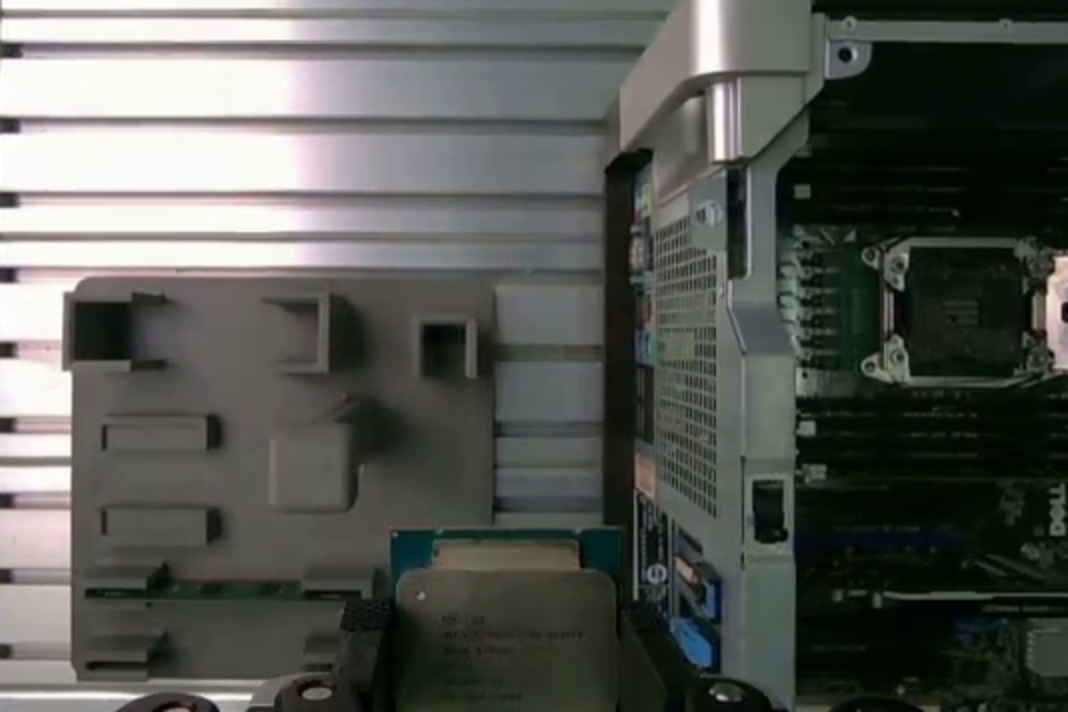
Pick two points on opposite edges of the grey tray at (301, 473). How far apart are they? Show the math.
Actual size ~ 21.8 cm
Edge pixels: (73, 479), (493, 479)
Size in the image = 493 - 73 = 420 px
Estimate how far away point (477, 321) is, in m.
0.41
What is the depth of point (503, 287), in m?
0.42
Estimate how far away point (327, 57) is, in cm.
42.2
